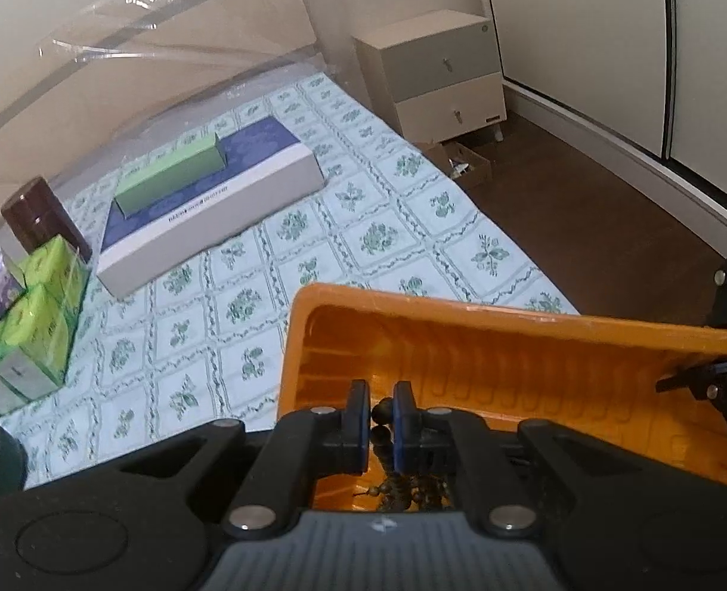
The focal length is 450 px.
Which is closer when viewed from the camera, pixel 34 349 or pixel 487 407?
pixel 487 407

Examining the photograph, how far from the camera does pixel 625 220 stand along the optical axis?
3.546ft

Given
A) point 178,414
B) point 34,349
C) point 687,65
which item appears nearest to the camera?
point 178,414

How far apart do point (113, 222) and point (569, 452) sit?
0.737m

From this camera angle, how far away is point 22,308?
49.1cm

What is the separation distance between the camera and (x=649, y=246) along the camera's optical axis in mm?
997

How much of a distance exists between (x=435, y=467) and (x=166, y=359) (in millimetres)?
434

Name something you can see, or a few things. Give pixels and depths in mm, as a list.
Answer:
- green box [172,176]: 624 mm
- white nightstand [436,72]: 1251 mm
- brown jar [40,217]: 625 mm
- long white-and-purple box [226,201]: 562 mm

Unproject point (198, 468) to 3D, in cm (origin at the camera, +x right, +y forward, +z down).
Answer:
(-3.0, 7.3, 3.2)

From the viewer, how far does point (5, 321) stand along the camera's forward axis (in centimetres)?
48.7

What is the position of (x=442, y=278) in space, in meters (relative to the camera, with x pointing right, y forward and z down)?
(0.077, 0.427, -0.016)

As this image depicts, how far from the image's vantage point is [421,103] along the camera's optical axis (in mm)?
1308

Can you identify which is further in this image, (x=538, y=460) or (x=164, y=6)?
(x=164, y=6)

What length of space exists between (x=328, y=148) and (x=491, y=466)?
68.9cm

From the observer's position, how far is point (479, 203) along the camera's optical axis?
1289mm

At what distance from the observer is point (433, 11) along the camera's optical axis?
1.405 meters

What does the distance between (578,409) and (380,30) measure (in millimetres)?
1481

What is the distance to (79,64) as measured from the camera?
108.8cm
